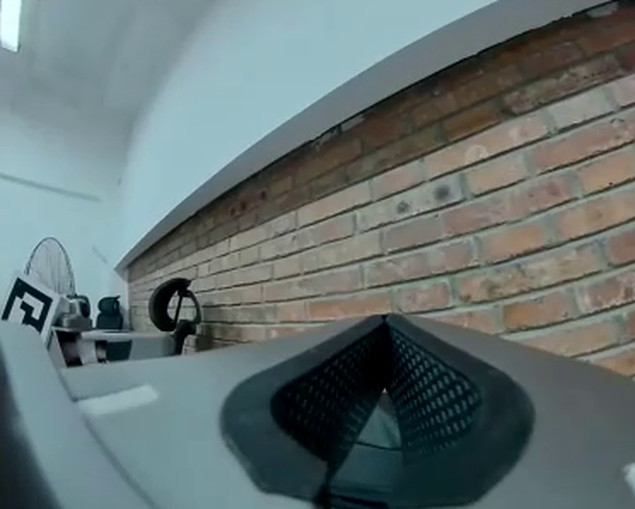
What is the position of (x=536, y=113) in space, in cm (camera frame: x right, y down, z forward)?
(35.4, -22.2, 27.8)

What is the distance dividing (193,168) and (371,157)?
2.111ft

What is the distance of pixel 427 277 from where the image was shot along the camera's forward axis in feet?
1.439

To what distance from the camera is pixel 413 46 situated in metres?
0.310

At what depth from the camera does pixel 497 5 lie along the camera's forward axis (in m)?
0.203

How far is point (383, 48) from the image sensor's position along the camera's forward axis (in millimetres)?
342

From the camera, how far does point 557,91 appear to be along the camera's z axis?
244mm

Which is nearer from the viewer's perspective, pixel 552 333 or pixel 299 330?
pixel 552 333

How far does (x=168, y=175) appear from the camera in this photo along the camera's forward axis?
3.503 feet

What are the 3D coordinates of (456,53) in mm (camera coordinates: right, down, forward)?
(228, -347, 313)

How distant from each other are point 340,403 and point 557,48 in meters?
0.583

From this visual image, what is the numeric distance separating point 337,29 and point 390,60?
0.181m

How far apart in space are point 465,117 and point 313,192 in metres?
0.403

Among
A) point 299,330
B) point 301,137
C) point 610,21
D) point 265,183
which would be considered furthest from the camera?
point 265,183

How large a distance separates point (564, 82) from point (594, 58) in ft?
0.266

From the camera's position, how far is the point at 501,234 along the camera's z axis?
343 mm

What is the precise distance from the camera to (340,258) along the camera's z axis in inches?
22.93

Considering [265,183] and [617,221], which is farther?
[265,183]

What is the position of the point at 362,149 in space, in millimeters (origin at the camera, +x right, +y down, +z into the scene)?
(94, -233, 537)

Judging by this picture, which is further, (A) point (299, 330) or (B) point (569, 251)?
(A) point (299, 330)

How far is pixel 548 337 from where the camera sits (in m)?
0.294

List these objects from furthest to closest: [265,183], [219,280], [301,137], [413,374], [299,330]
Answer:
[219,280]
[265,183]
[299,330]
[301,137]
[413,374]

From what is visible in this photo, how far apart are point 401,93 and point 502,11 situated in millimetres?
269
